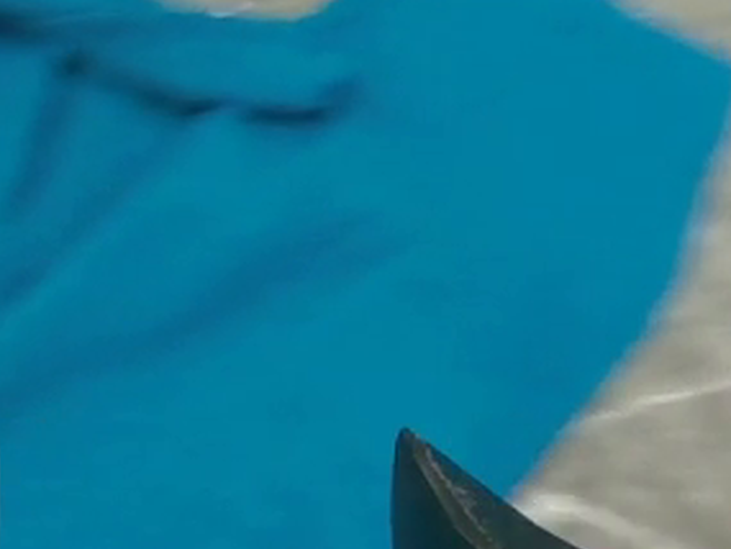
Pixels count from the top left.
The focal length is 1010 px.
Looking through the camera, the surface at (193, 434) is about 14.3 in away.
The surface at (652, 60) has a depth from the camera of 17.8 in.
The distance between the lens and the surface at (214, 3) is 15.7 in.
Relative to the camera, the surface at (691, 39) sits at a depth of 18.2 in.
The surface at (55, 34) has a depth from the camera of 14.3 in.
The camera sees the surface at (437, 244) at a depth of 16.0 in.
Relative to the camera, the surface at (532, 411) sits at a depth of 15.9 in.
